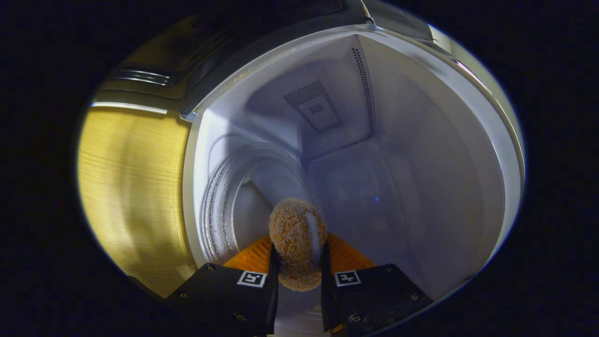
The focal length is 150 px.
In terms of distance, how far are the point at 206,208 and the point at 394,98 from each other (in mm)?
245

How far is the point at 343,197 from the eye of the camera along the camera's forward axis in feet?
1.052

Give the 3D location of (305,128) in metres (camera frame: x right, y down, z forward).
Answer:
(0.009, -0.080, 0.234)

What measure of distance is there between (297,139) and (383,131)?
0.165m

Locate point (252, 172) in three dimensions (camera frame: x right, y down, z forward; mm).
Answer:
(-53, 1, 159)

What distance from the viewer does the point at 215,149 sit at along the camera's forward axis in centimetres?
12.3

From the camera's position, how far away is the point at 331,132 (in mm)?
255

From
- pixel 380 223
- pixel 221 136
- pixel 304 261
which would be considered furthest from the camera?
pixel 380 223

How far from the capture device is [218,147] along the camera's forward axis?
0.415 ft

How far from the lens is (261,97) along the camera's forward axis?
5.34 inches

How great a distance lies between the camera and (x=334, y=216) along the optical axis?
0.328 meters

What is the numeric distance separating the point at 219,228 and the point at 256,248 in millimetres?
36

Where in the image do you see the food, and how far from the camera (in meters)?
(298,236), 0.104 meters

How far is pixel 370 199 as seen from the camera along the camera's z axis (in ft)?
0.966

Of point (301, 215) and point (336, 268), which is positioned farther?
point (301, 215)

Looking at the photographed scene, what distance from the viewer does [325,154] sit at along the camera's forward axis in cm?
31.4

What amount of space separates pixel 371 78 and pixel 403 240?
361mm

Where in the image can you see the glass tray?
[224,201]

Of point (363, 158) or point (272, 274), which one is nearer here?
point (272, 274)

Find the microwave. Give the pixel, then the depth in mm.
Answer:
[356, 155], 297 mm
